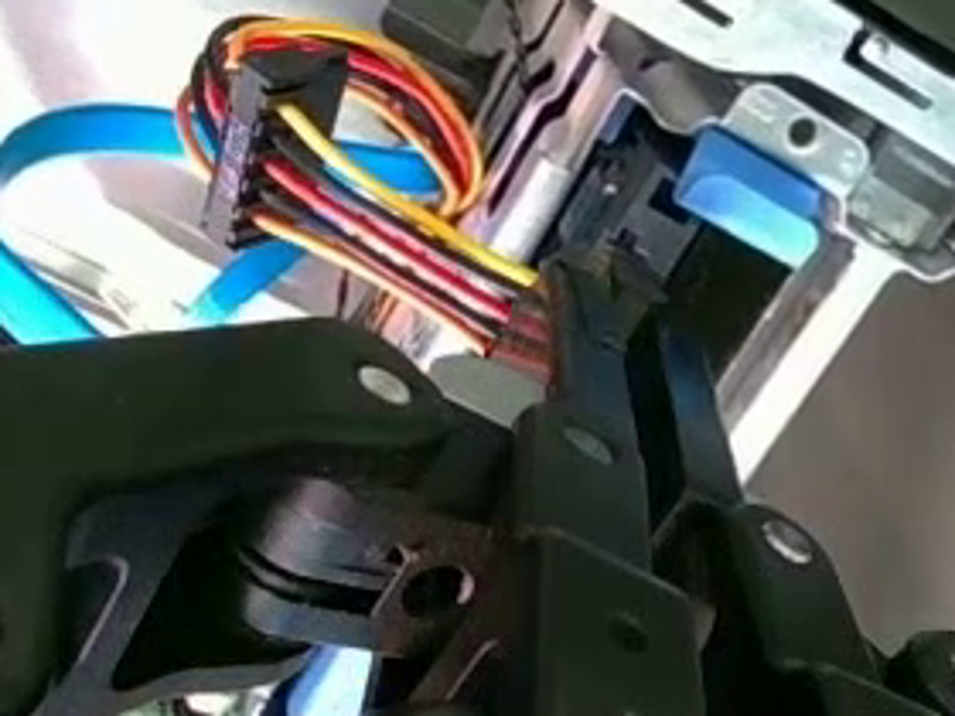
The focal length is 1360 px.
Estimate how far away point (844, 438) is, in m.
0.284
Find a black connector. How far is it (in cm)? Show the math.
Pixel: (301, 76)
Endpoints: (245, 243), (298, 49)
Apparent size = √((298 − 245)² + (243 − 49)²) = 201 px
Physical size ≈ 2.4 cm
Depth = focal length × physical size ÷ apparent size = 1360 × 2.4 ÷ 201 = 16.2 cm
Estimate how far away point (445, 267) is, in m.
0.161
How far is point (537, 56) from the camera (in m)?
0.218
